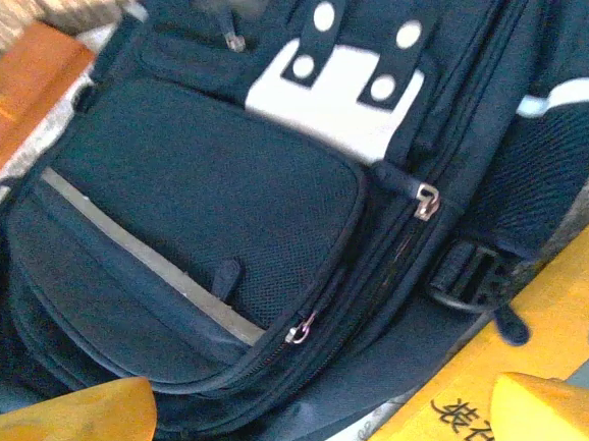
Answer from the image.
If this photo were printed as a transparency, would the yellow book located at (581, 308) appear on the right or left when viewed face-up?
Answer:
right
If you guide a person facing the camera toward the yellow book located at (581, 308) by clock directions, with 12 straight ahead, is it closer to 9 o'clock or 3 o'clock?
Answer:
9 o'clock
